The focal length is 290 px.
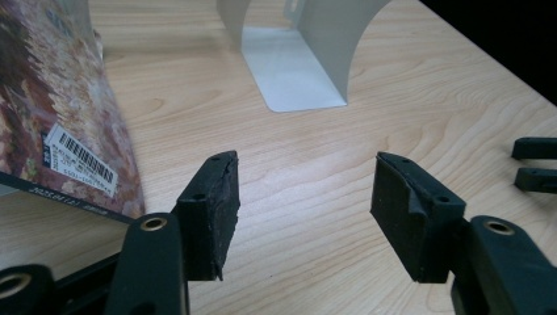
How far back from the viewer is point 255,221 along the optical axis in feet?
0.626

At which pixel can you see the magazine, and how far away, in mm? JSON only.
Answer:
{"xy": [59, 117], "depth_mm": 140}

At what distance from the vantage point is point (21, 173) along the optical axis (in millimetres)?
102

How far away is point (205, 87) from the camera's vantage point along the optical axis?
0.835 feet

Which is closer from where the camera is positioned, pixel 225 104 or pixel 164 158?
pixel 164 158

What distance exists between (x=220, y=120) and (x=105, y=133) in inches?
3.39

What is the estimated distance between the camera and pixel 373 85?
322 mm

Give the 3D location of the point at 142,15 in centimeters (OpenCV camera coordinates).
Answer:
(-14.2, -14.9, 29.5)

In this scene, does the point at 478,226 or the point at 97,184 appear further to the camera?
the point at 97,184

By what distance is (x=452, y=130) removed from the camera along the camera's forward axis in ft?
1.014

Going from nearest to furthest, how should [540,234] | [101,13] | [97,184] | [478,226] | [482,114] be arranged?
[478,226]
[97,184]
[540,234]
[101,13]
[482,114]

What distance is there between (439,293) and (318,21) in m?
0.275

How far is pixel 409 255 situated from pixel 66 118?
6.51 inches

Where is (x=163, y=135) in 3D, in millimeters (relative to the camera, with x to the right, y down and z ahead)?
(-86, -17, 213)

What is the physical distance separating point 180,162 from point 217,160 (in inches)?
4.75

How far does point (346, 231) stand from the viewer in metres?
0.203

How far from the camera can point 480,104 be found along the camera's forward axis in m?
0.359

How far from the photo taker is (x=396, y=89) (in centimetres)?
32.9
